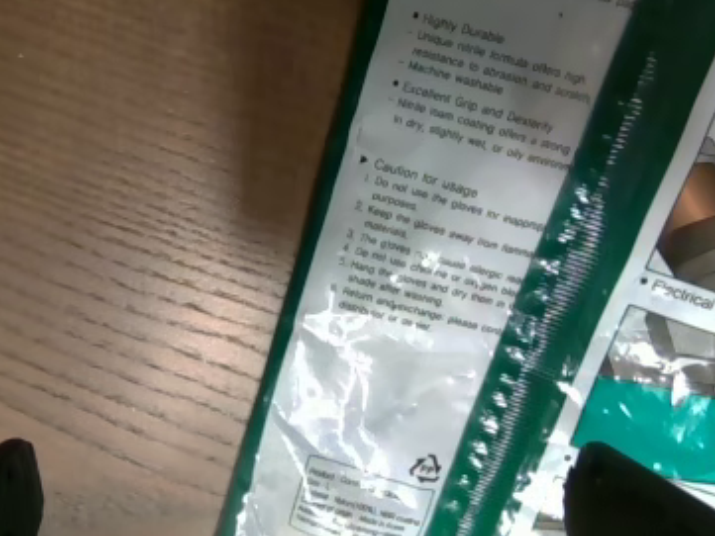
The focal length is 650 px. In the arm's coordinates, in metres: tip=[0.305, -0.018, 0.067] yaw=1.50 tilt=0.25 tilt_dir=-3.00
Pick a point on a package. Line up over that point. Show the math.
Package: pixel (559, 297)
Going straight down, the gripper lands at: (309, 324)
Offset right in the image ≈ 0.060 m
Offset up in the image ≈ 0.010 m
Image right, in the arm's axes = (cos(yaw), sin(yaw)) = (cos(1.50), sin(1.50)) = (0.071, 0.997)
Image up, in the arm's axes = (-sin(yaw), cos(yaw)) = (-0.997, 0.071)
Move = offset right × image right + offset up × image up = 0.060 × (0.071, 0.997) + 0.010 × (-0.997, 0.071) = (-0.006, 0.061) m
New position = tip + move = (0.305, -0.018) + (-0.006, 0.061) = (0.299, 0.043) m
Distance to move = √((-0.006)² + 0.061²) = 0.061 m
Lined up before the move (within 0.02 m)? 0.061 ≥ 0.02, so no
